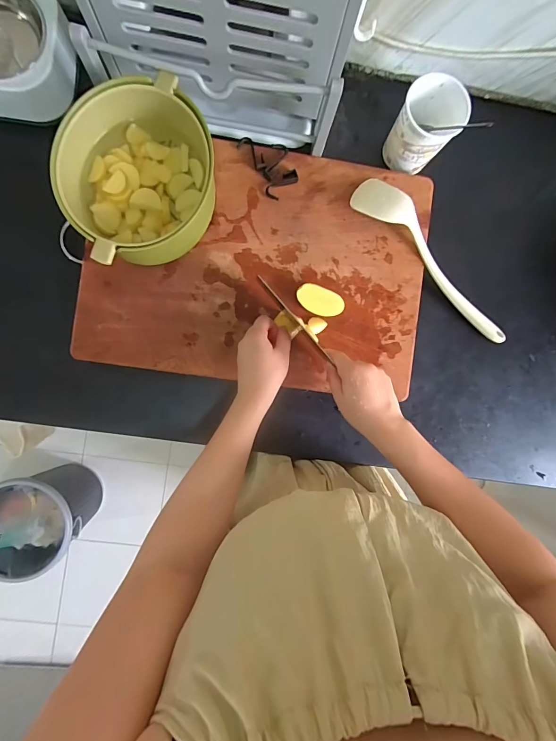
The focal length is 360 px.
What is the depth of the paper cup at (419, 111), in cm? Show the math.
Opposite edges: (451, 75), (407, 174)
Physical span ≈ 15.5 cm
Apparent span = √((451 − 407)² + (174 − 75)²) = 108 px
Distance = focal length × physical span / apparent span = 360 × 15.5 / 108 = 51.7 cm
